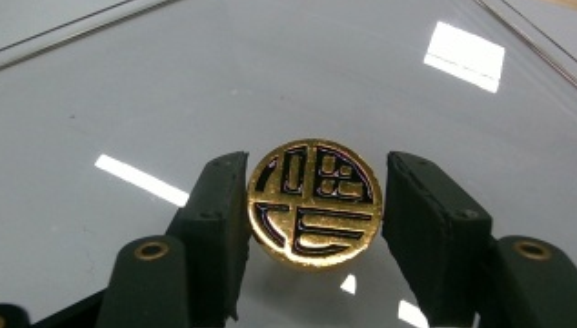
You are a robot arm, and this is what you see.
How much is the distance from the point at (x=517, y=31) to the gold knob @ (x=315, y=205)? (Unit: meters)
Answer:
Roughly 0.137 m in a straight line.
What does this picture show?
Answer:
A round gold piece with dark recessed markings sits between two black gripper fingers above a shiny grey surface.
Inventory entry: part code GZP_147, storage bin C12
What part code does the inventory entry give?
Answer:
GZP_147
How far into the scene is the point at (x=122, y=143), counting from the camera? (Unit: meters)
Answer:
It's roughly 0.145 m from the lens.
So how far away from us is the gold knob @ (x=315, y=205) in this picture? (Unit: meters)
Answer:
0.091 m or so.
Range to the point at (x=93, y=121)? (Unit: meters)
Answer:
0.150 m from the camera.
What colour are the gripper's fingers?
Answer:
The gripper's fingers are black.
